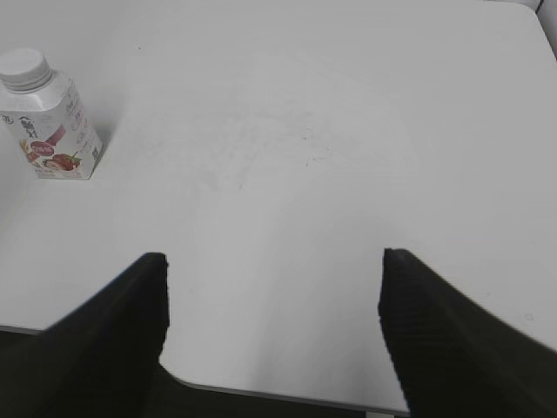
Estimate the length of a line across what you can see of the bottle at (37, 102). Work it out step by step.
True size ~ 12.7 cm
Edge pixels: (13, 49), (71, 178)
Size in pixels = sqrt((71 - 13)**2 + (178 - 49)**2) = 141 px
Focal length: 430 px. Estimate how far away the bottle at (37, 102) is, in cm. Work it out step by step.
Distance from the camera = focal length * true size / size in pixels = 430 * 12.7 / 141 = 38.7 cm
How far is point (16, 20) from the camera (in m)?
0.622
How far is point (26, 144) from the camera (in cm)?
40.0
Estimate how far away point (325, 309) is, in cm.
35.9
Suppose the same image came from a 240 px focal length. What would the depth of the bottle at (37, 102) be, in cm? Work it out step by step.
Distance from the camera = focal length * true size / size in pixels = 240 * 12.7 / 141 = 21.6 cm
